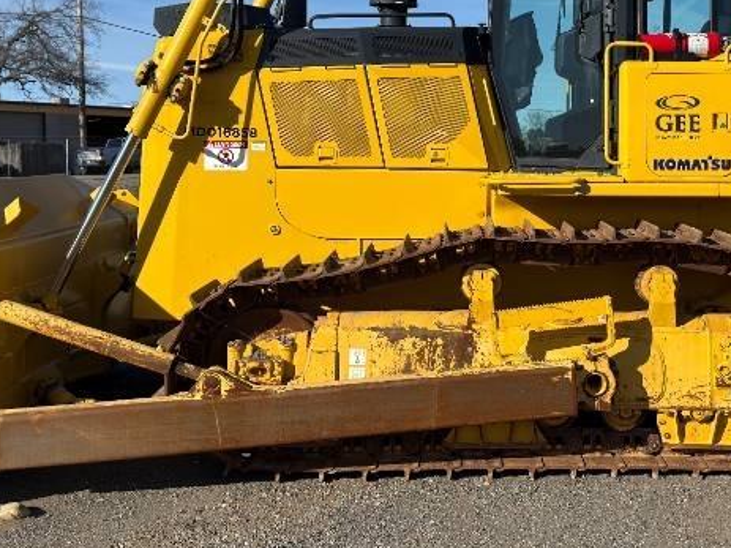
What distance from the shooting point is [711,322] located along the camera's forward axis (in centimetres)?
507

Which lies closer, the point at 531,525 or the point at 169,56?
the point at 531,525

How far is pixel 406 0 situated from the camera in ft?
18.4

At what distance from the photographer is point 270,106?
5.57 metres

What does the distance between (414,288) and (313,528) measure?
53.5 inches

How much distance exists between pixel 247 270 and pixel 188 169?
0.78 meters

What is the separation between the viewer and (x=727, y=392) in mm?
5014

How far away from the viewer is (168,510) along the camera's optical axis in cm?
514

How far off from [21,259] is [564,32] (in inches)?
127

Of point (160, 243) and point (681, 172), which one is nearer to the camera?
point (681, 172)

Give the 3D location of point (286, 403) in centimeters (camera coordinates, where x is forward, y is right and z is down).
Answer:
(492, -35, 59)

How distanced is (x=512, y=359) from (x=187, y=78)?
2.33m

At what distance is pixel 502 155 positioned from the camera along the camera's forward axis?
17.6 feet

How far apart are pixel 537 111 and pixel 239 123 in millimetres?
1628

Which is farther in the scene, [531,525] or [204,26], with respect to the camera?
[204,26]

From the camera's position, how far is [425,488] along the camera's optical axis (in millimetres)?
5132

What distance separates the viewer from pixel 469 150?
533 cm

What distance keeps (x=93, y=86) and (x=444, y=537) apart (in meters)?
43.3

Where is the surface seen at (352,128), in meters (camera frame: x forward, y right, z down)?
(5.46, -0.06, -0.79)

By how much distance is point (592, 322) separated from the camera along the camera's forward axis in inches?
199

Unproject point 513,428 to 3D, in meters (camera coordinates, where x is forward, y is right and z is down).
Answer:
(5.26, 0.77, 0.79)
